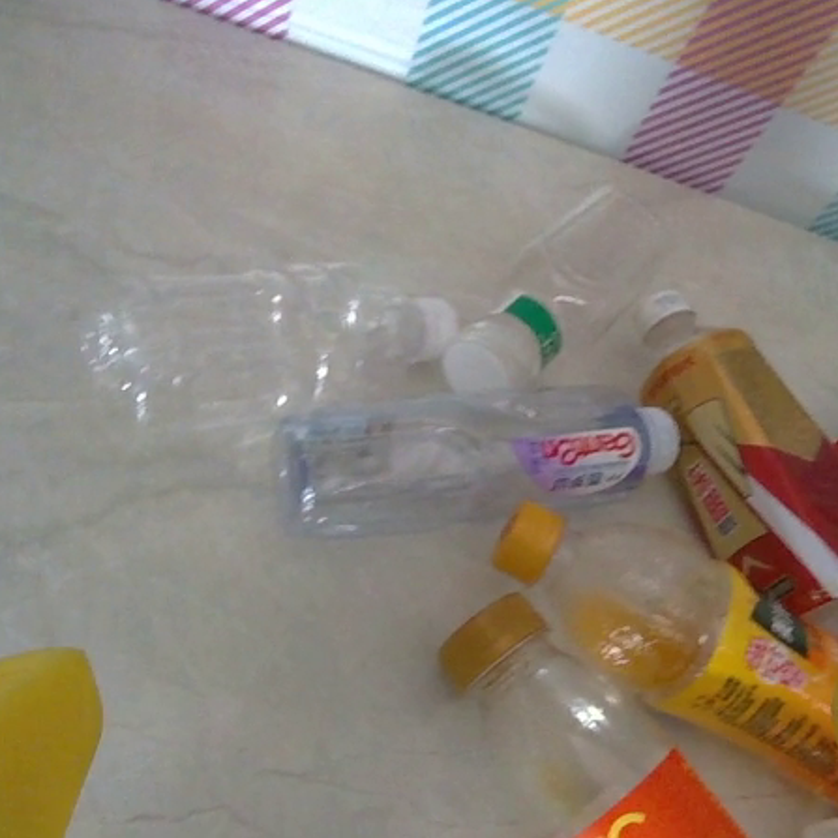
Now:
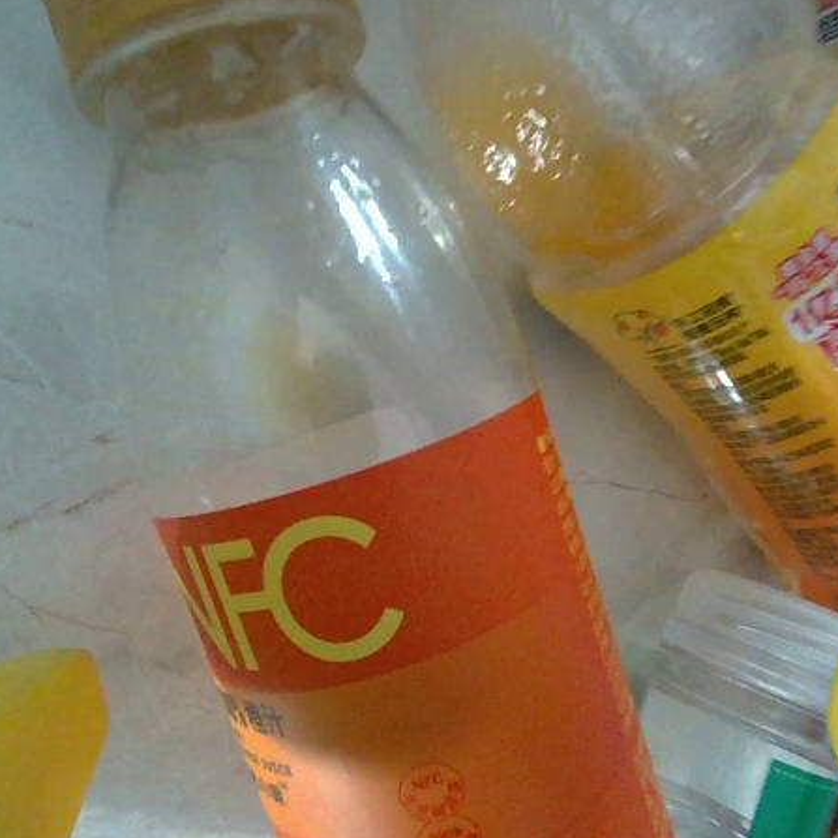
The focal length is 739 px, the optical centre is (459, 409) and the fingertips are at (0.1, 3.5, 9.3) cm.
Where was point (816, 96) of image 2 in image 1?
[722, 586]
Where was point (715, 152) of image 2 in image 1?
[697, 621]
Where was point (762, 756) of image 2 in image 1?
out of view
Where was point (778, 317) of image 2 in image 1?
[757, 678]
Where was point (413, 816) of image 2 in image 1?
out of view
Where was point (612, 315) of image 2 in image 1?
[688, 702]
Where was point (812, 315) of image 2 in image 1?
[770, 671]
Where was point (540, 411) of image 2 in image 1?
[678, 754]
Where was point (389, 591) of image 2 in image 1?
out of view
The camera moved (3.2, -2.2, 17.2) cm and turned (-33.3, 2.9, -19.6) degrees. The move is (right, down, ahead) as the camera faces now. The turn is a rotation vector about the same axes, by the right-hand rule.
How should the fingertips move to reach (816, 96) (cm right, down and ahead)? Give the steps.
Same point in image 1: (722, 586)
Lens distortion: small
With the camera's turn undone = (722, 586) rotated by (33.3, -2.9, 19.6) degrees = (681, 226)
Shift in x = 681 - 816 = -135 px
Pixels from centre = 681 - 459 = 222 px
Depth = (focal length × move right - pixels from centre × move ahead) / shift = (739 × 3.2 - 222 × 17.2) / (-135) = (2364.8 - 3818.4) / (-135) = -1453.6 / (-135) = 10.8 cm
Right of the camera = (x - centre x) × depth / focal length = (816 - 459) × 10.8 / 739 = 5.2 cm
Down from the camera = (y - centre y) × depth / focal length = (96 - 409) × 10.8 / 739 = -4.6 cm
From the fingertips = (right, down, depth) - fingertips = (5.2, -4.6, 10.8) - (0.1, 3.5, 9.3) = (5.1, -8.1, 1.5) cm
Between the fingers? no
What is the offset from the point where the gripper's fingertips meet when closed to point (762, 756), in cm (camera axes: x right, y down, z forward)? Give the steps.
Same point in image 1: out of view, so can't triangulate
Depth by eye ≈ 13.5 cm
Right of the camera = (x - centre x) × depth / focal length = (762 - 459) × 13.5 / 739 = 5.5 cm
Down from the camera = (y - centre y) × depth / focal length = (756 - 409) × 13.5 / 739 = 6.3 cm
From the fingertips = (right, down, depth) - fingertips = (5.5, 6.3, 13.5) - (0.1, 3.5, 9.3) = (5.4, 2.8, 4.2) cm
Between the fingers? no
